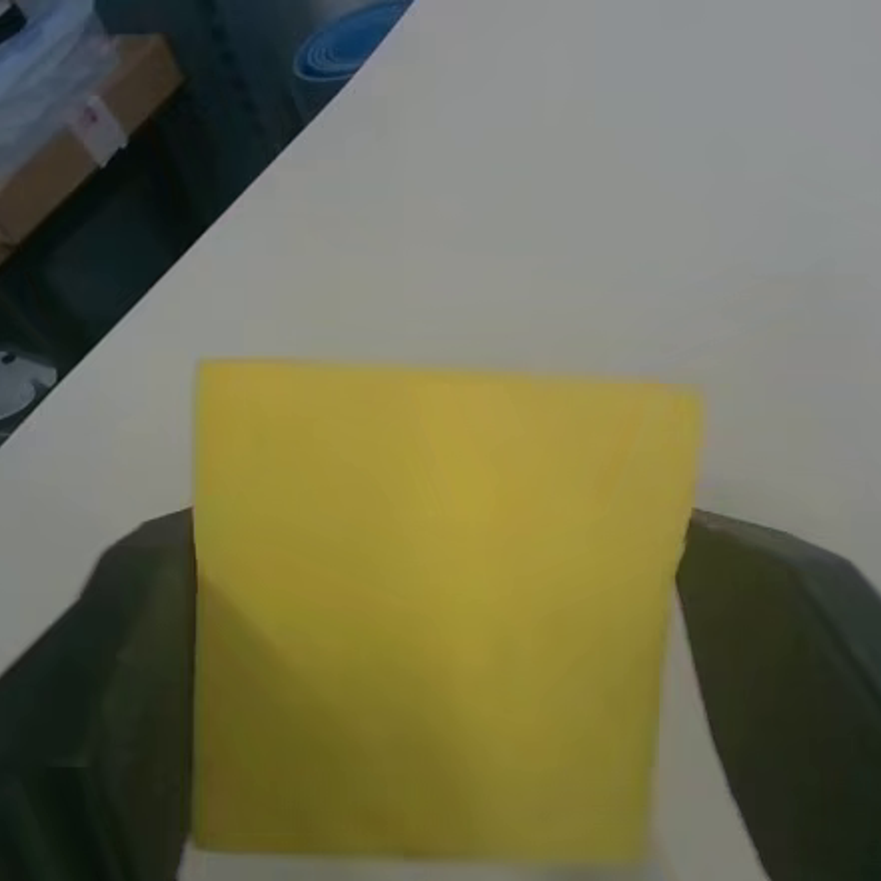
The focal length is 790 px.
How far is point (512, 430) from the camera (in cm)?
8.4
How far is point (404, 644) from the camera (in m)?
0.085
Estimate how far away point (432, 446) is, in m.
0.084
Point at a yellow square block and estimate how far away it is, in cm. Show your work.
Pixel: (436, 554)
Edges: (430, 856), (450, 371)
Size in pixels = √((450 − 430)² + (856 − 371)²) = 485 px
Actual size ≈ 5.3 cm
Distance = focal length × actual size ÷ size in pixels = 790 × 5.3 ÷ 485 = 8.6 cm
